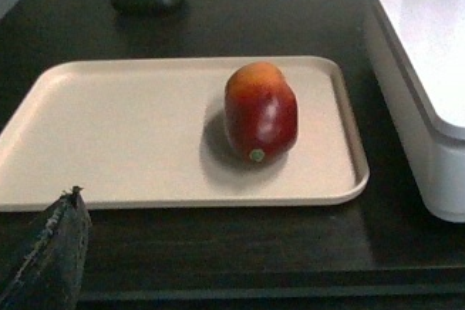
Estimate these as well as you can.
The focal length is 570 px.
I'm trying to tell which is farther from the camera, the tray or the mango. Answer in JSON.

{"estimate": "tray"}

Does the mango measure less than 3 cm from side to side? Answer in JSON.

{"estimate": false}

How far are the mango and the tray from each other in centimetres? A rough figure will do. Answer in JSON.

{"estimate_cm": 15}

